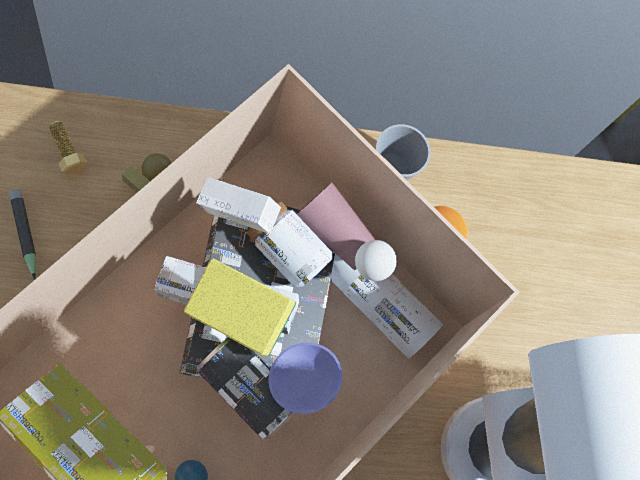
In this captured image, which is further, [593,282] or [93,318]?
[593,282]

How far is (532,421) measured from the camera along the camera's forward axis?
976 millimetres

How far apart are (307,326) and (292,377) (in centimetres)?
11.3

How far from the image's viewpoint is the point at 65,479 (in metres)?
1.085

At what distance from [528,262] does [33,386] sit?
0.721 metres

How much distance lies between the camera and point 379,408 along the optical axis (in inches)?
53.94

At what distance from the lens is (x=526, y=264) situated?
146.4 cm

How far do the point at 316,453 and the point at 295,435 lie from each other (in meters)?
0.037

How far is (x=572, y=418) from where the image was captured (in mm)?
830

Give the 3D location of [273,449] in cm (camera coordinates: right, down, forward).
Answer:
(-6.2, 27.8, 133.4)

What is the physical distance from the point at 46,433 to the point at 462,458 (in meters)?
0.546

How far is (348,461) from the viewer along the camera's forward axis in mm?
1170

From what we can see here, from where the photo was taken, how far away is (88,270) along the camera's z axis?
4.137 feet

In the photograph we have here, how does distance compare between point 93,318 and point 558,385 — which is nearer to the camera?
point 558,385

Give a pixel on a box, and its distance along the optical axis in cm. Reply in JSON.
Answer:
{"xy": [238, 205], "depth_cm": 121.1}

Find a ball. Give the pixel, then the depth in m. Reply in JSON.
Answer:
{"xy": [375, 260], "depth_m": 1.241}

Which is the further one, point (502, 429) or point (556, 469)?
point (502, 429)

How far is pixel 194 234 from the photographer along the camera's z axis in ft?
4.585

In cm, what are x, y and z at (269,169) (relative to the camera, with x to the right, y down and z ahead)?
(-7.2, -10.1, 144.1)
